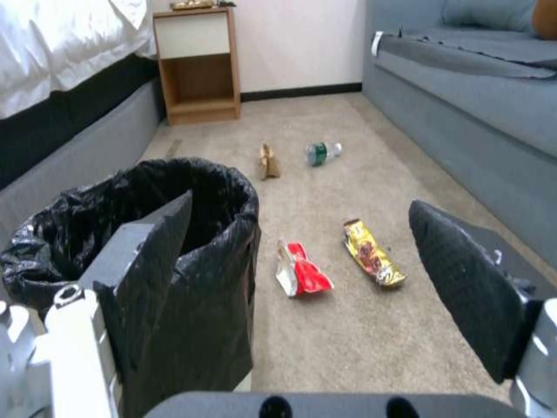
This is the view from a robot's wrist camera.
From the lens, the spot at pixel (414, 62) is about 116 centimeters away.
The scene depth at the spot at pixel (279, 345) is 55 centimeters.
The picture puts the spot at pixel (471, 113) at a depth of 85 centimeters.
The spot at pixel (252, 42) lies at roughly 179 centimeters from the camera.
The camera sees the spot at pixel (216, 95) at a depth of 178 centimeters.
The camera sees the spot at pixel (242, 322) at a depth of 37 centimeters.
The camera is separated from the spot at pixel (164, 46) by 147 centimeters.
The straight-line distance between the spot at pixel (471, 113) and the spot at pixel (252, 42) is 133 centimeters.
